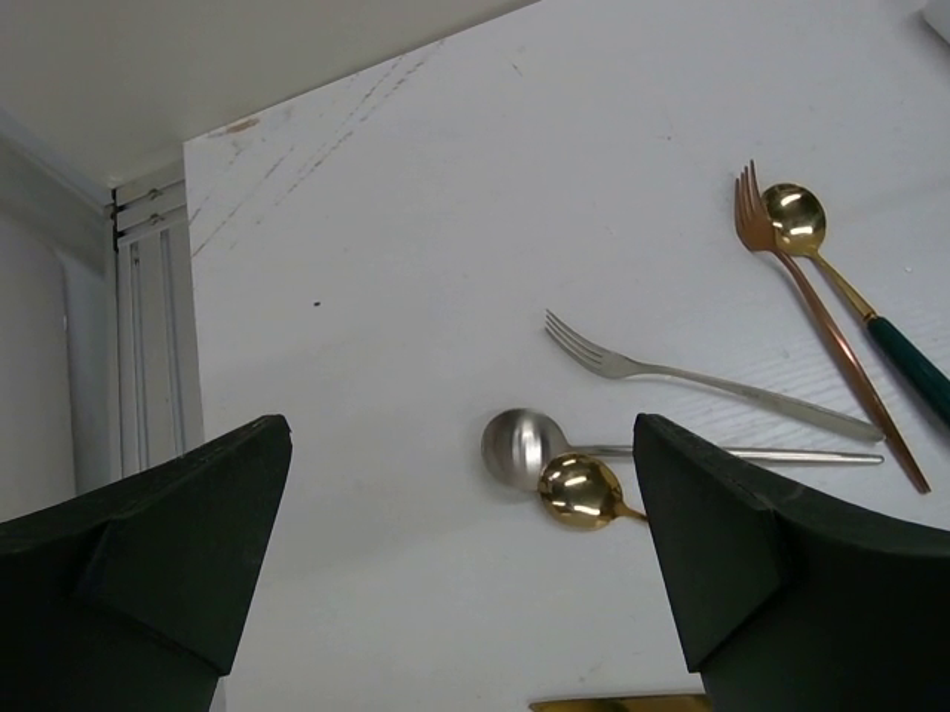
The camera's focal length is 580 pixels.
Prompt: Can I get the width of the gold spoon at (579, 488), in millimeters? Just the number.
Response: 39

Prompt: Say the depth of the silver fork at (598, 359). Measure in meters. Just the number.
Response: 0.354

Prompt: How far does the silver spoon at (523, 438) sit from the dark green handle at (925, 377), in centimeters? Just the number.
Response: 21.7

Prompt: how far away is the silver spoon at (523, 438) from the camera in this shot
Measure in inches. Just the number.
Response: 12.8

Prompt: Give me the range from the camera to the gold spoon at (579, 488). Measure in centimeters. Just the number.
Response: 30.8

